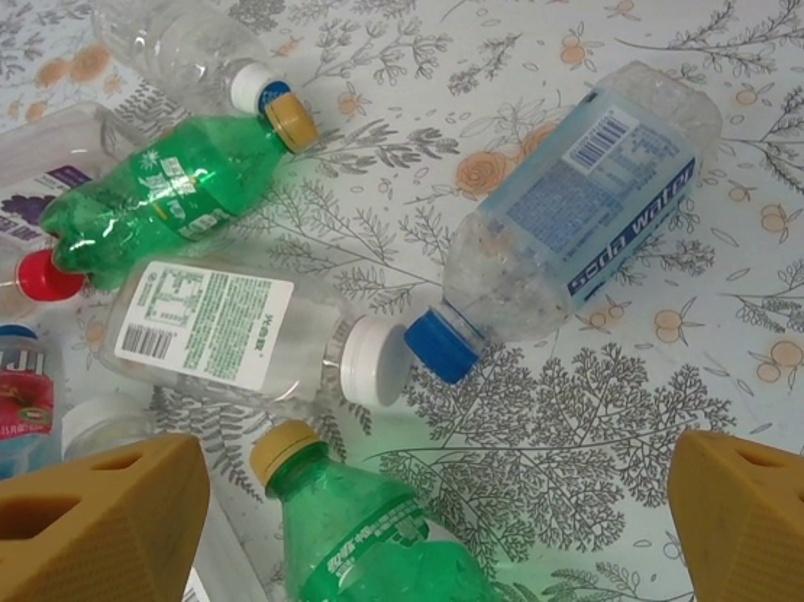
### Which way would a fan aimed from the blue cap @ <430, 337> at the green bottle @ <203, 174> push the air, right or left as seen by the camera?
Left

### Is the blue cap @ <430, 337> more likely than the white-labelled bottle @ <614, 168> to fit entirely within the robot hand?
Yes

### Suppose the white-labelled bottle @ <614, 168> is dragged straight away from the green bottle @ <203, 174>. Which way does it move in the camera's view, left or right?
Right

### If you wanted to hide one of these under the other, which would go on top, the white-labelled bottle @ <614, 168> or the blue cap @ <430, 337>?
The white-labelled bottle

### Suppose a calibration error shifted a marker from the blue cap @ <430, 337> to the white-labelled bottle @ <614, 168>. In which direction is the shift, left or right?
Right

